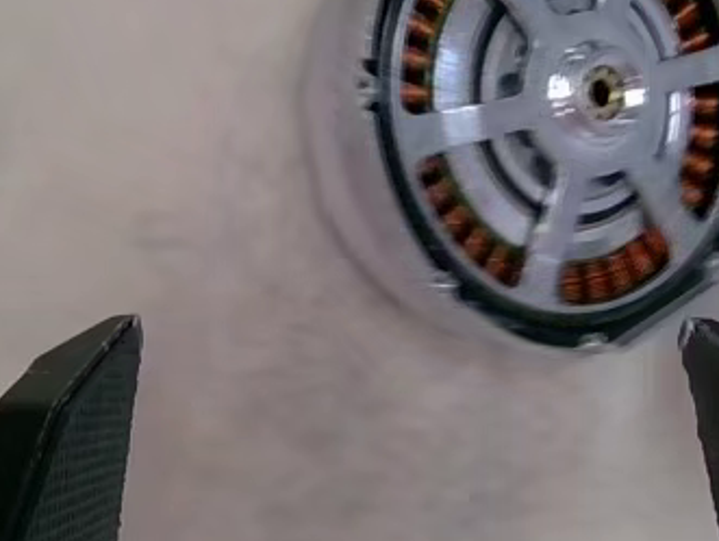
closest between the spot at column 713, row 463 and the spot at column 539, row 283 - The spot at column 713, row 463.
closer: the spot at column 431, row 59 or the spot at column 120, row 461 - The spot at column 120, row 461.
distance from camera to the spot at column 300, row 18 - 14.8 centimeters.
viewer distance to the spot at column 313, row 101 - 14.8 centimeters.
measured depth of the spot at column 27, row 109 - 13.0 centimeters.
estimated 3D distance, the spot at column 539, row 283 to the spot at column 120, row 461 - 8.2 centimeters.
